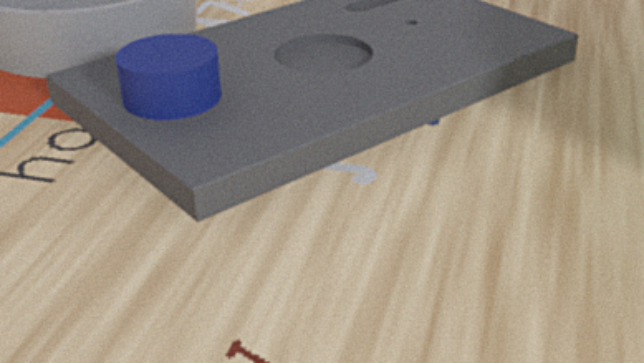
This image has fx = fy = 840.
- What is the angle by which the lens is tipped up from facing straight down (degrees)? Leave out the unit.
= 58
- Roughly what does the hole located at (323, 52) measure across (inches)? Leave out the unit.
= 1.4
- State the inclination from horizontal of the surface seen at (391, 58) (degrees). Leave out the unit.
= 0
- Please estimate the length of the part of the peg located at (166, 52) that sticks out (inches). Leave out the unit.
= 0.6
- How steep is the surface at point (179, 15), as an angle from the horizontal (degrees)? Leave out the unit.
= 87
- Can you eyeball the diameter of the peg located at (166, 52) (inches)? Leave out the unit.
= 1.3
